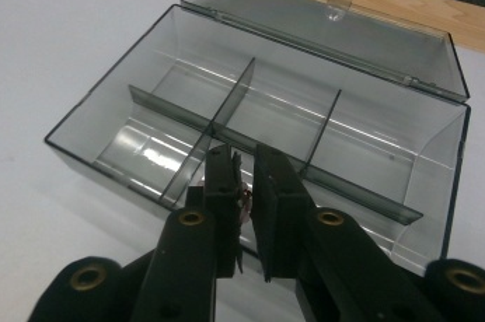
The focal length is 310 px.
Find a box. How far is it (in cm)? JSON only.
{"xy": [247, 72], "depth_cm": 20.1}
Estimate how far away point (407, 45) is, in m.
0.238
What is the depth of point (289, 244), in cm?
7.7
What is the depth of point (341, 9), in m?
0.262
